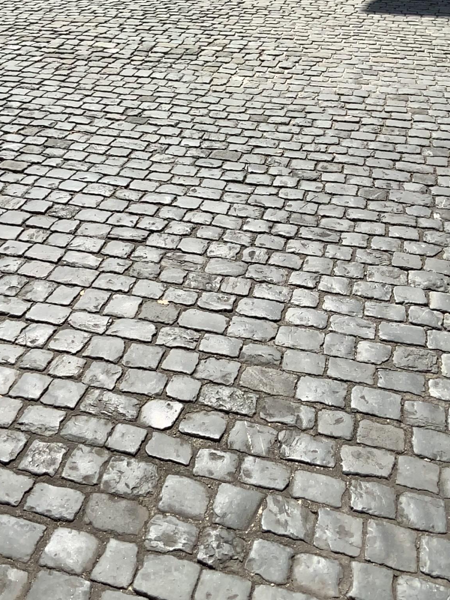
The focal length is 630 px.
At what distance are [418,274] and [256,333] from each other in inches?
31.7

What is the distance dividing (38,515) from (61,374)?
0.55m

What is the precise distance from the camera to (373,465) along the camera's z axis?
1907 mm

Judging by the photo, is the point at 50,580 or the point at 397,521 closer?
the point at 50,580

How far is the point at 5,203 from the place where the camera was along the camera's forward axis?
316cm

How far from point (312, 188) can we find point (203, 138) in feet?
2.76

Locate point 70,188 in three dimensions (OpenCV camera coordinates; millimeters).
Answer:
(-818, -590, 3286)

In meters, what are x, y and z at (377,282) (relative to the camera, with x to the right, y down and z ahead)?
(0.64, -0.07, 2.64)

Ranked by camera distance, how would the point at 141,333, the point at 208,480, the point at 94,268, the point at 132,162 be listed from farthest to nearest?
1. the point at 132,162
2. the point at 94,268
3. the point at 141,333
4. the point at 208,480

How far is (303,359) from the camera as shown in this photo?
227 centimetres

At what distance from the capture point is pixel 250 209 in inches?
123

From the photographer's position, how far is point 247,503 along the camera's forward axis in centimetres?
180

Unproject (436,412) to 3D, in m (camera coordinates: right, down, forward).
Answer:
(0.69, 0.37, 2.08)

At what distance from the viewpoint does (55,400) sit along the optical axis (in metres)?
2.08

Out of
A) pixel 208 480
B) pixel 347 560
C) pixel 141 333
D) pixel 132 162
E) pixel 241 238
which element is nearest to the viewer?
pixel 347 560

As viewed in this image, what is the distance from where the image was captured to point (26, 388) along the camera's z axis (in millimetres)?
2122

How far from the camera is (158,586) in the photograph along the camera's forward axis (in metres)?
1.60

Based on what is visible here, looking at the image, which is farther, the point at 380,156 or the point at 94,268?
the point at 380,156

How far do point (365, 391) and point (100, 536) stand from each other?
977 mm

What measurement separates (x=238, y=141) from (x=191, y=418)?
2.17 m

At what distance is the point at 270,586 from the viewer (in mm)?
1612

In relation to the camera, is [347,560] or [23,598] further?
[347,560]

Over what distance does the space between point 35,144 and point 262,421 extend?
2.52m
